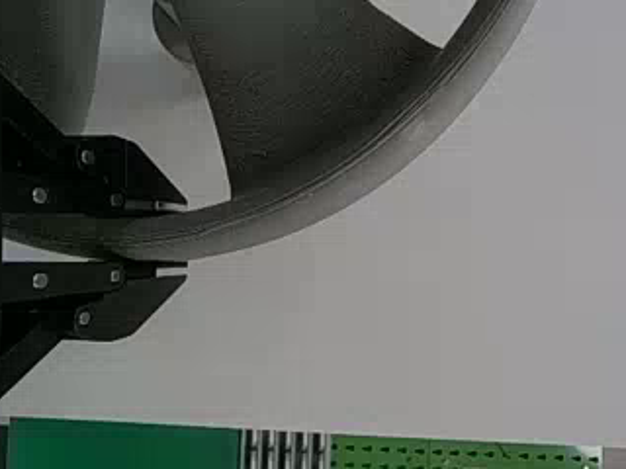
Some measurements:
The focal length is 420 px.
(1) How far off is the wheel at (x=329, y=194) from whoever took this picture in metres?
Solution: 0.120 m
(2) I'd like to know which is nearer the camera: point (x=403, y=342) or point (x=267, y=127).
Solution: point (x=267, y=127)
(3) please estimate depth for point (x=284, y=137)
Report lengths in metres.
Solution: 0.145 m
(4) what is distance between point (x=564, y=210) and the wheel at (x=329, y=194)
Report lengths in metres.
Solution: 0.271 m
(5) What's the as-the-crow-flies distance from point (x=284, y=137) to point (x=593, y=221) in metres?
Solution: 0.282 m
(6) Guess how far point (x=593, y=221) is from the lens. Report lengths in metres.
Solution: 0.308 m
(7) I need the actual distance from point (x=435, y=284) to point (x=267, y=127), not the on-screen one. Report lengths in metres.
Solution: 0.221 m
